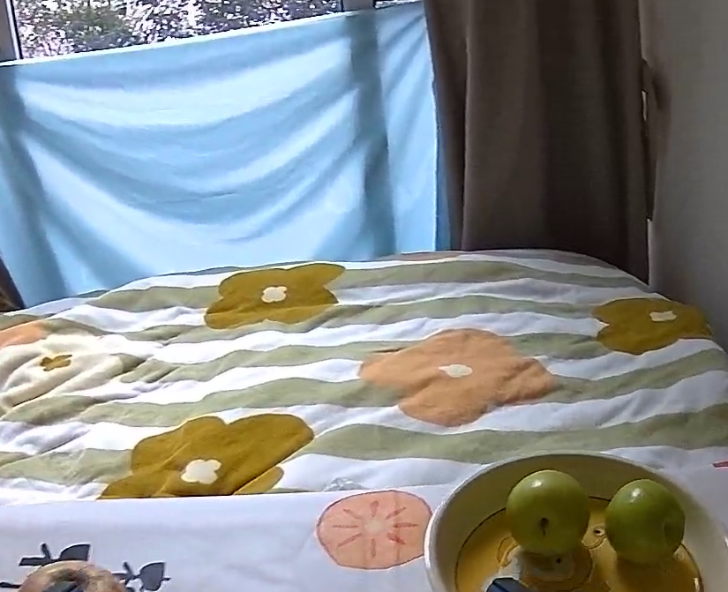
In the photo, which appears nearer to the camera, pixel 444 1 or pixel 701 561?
pixel 701 561

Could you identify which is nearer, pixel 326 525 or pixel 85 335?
pixel 326 525

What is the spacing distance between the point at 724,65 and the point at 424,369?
0.879 meters

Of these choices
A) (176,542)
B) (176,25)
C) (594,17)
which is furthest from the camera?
(176,25)

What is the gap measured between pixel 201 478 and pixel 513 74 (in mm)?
1153

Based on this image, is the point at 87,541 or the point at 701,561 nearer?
the point at 701,561

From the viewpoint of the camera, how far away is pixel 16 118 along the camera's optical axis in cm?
156.7

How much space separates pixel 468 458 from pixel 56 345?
0.828 m

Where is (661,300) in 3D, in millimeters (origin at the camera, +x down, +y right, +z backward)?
(-16, 586, -1209)

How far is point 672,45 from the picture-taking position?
129.5cm

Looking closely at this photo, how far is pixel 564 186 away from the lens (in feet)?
5.230

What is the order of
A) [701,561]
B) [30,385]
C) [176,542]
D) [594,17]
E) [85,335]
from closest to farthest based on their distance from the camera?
[701,561], [176,542], [30,385], [85,335], [594,17]

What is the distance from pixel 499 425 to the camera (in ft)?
2.895

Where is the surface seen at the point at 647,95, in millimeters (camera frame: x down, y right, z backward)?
(-509, 682, -1439)

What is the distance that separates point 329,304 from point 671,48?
976 millimetres

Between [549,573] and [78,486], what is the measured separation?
2.257ft

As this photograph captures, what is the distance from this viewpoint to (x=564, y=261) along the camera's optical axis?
145.4cm

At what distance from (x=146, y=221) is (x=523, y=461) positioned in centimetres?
146.9

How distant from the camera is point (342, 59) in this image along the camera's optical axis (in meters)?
1.624

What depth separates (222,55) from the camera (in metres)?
1.589

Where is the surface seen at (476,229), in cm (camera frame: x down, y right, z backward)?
(-17.1, 28.1, -162.9)

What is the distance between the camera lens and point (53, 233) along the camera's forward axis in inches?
66.29

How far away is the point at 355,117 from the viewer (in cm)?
168.2
